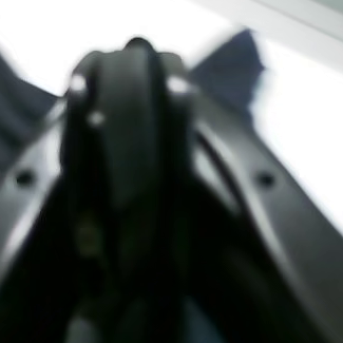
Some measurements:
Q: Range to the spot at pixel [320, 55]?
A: 24.5 inches
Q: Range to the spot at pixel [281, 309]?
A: 2.7 inches
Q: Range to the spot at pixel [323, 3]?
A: 28.1 inches
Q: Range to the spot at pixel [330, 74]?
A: 23.5 inches
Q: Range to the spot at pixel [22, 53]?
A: 19.0 inches
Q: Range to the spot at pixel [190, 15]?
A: 23.8 inches
